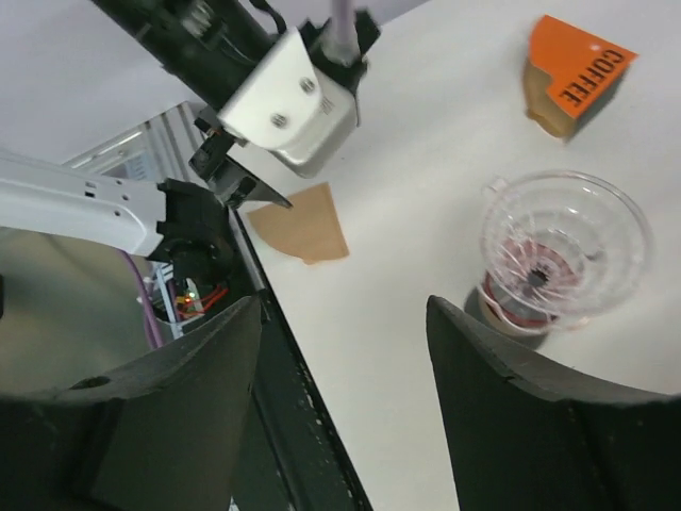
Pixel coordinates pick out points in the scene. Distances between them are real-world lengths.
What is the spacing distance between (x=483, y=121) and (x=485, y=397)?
21.42 inches

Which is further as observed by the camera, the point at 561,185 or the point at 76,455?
the point at 561,185

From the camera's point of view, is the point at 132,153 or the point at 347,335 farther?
the point at 132,153

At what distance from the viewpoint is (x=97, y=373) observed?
51.9 cm

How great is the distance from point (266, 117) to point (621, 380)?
1.417 ft

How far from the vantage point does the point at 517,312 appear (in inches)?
13.07

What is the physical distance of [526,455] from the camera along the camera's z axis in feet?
0.225

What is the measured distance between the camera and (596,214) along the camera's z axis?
11.31 inches

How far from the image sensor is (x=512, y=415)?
2.90 inches

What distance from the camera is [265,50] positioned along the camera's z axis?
0.786 ft

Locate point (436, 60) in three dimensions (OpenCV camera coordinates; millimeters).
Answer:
(137, -296, 619)

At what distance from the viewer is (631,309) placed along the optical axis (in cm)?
43.9

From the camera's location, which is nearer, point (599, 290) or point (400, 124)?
point (599, 290)

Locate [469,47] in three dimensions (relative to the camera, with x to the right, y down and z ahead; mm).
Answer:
(186, -315, 617)

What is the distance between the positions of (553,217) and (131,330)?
1.648 ft

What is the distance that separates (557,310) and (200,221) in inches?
13.47

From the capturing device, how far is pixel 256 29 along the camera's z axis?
239 millimetres

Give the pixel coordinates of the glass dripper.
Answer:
(562, 244)
